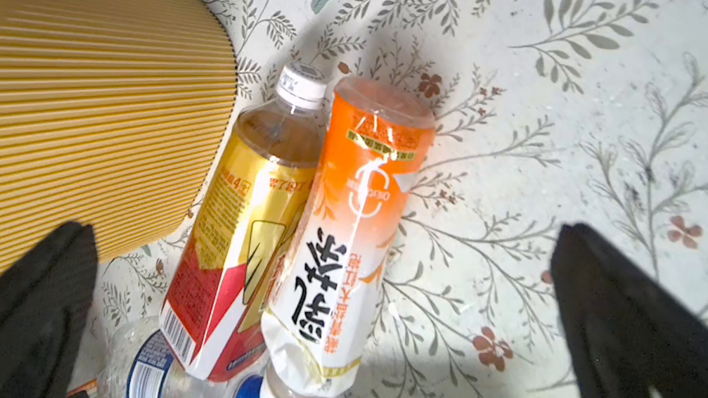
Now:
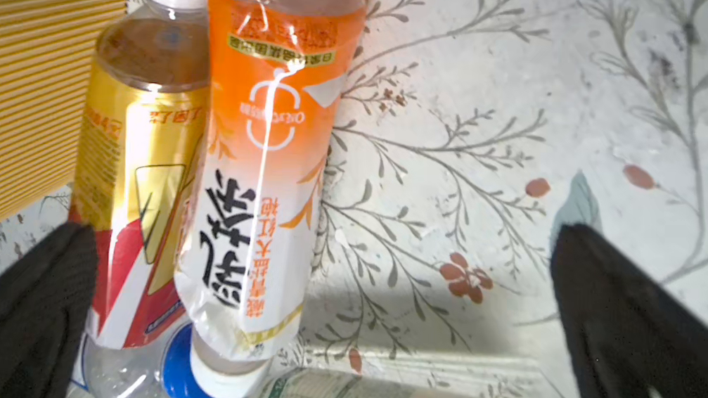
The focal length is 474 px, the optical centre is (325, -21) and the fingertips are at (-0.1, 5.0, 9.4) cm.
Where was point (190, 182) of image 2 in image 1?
[289, 239]
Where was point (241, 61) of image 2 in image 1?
[352, 149]
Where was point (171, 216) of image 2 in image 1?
[268, 266]
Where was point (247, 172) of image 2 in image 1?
[342, 231]
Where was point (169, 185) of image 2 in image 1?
[272, 240]
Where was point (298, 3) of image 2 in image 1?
[395, 115]
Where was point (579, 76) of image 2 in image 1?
[579, 195]
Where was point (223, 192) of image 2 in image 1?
[322, 245]
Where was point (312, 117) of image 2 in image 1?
[394, 198]
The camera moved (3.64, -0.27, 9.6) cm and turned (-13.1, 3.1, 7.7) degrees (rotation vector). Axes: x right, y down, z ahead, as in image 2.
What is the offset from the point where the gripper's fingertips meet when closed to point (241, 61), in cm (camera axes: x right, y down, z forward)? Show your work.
Match in image 1: (352, 149)
Lens distortion: small
Without the rotation = (352, 149) rotated by (13.1, -3.1, -7.7) degrees = (340, 31)
Shift in x = 340 - 241 = 99 px
Pixels from centre = 340 - 325 = 15 px
Depth = (focal length * move right - pixels from centre * move ahead) / shift = (474 * 3.64 - 15 * 9.6) / 99 = (1725.36 - 144) / 99 = 1581.36 / 99 = 16.0 cm
Right of the camera: about -2.9 cm
Down from the camera: about 2.6 cm
From the fingertips = (right, down, depth) - fingertips = (-2.9, 2.6, 16.0) - (-0.1, 5.0, 9.4) = (-2.8, -2.4, 6.6) cm
Is that point where the fingertips would close? no
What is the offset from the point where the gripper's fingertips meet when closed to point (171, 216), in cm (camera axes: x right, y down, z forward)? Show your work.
Match in image 1: (268, 266)
Lens distortion: small
Without the rotation = (268, 266) rotated by (13.1, -3.1, -7.7) degrees = (277, 141)
Shift in x = 277 - 171 = 106 px
Pixels from centre = 277 - 325 = -48 px
Depth = (focal length * move right - pixels from centre * move ahead) / shift = (474 * 3.64 - (-48) * 9.6) / 106 = (1725.36 - (-460.8)) / 106 = 2186.16 / 106 = 20.6 cm
Right of the camera: about -6.7 cm
Down from the camera: about 9.7 cm
From the fingertips = (right, down, depth) - fingertips = (-6.7, 9.7, 20.6) - (-0.1, 5.0, 9.4) = (-6.6, 4.7, 11.2) cm
Is that point where the fingertips would close? no
